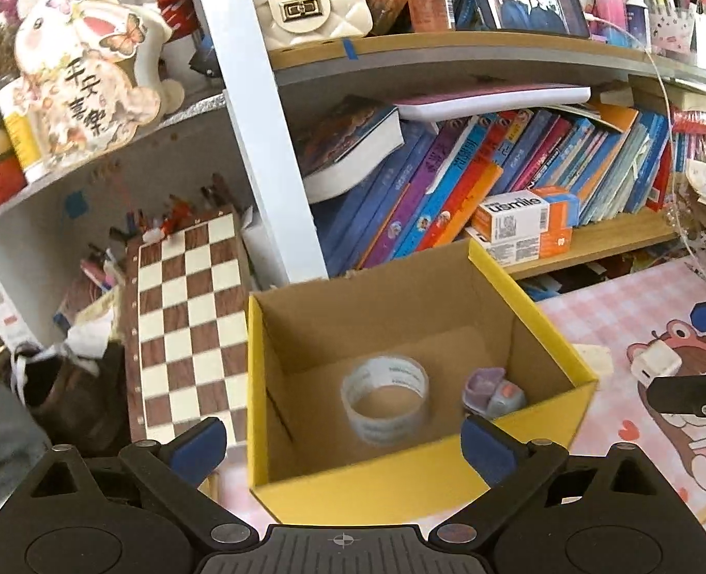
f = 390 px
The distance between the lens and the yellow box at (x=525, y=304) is 299 millimetres.
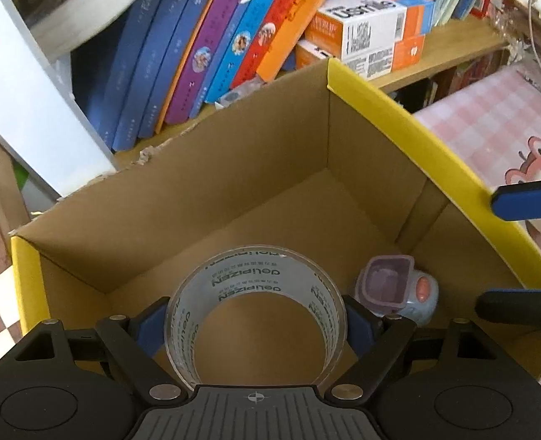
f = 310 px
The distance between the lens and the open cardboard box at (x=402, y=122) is 156 millimetres.
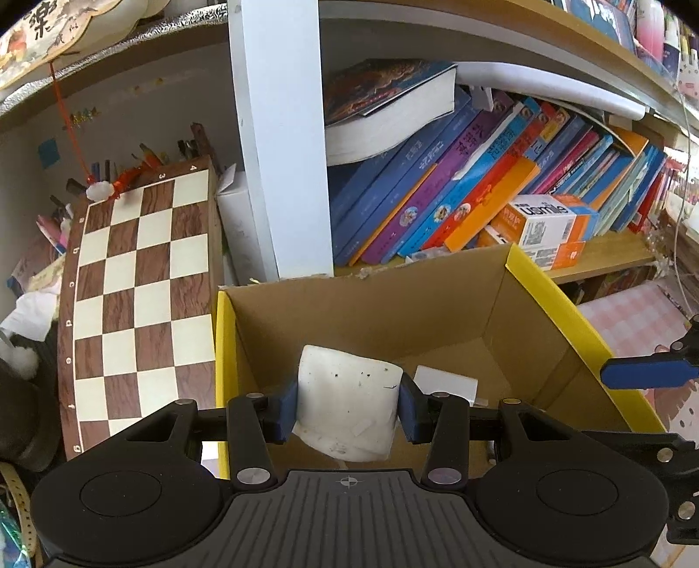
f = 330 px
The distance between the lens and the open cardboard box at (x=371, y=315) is 254 millimetres.
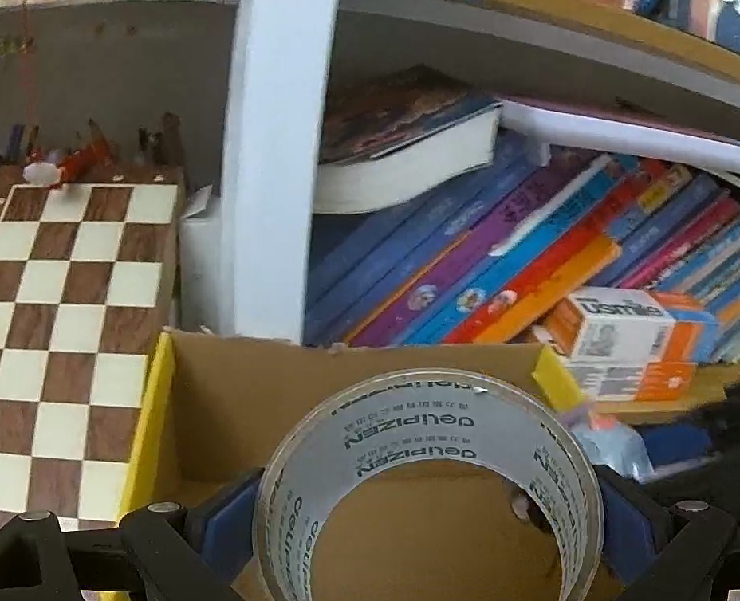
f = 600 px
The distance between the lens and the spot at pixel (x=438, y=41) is 542 millimetres.
